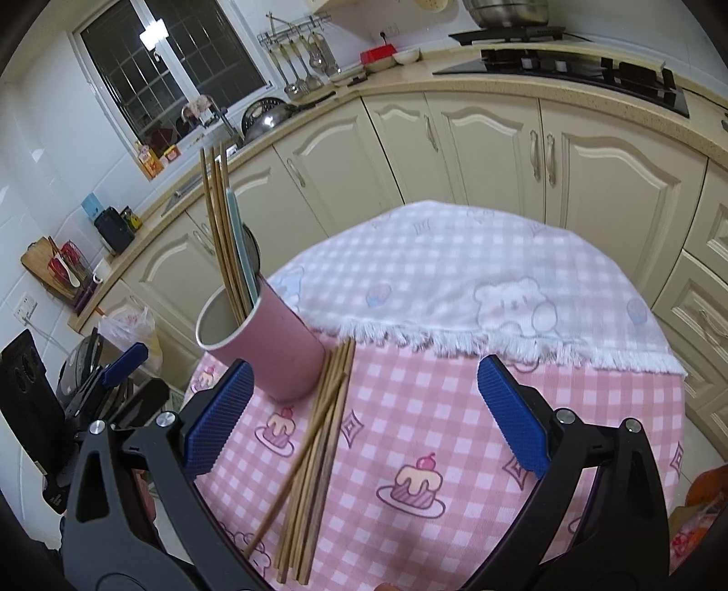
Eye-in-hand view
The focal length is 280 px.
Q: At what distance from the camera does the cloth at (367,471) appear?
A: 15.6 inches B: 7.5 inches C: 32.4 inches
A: B
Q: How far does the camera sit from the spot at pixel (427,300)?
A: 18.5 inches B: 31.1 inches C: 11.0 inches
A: C
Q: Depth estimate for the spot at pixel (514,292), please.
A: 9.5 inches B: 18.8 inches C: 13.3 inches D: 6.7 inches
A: A
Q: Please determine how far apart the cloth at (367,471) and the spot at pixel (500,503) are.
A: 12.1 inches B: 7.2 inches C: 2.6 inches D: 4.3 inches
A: D
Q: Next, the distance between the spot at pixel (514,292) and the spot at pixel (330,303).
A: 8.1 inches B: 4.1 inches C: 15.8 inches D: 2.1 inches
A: A
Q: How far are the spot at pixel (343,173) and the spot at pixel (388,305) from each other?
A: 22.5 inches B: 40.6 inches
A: B
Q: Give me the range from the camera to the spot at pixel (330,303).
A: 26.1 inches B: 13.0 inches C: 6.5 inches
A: B
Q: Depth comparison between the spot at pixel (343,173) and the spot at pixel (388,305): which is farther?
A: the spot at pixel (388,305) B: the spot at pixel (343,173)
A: B
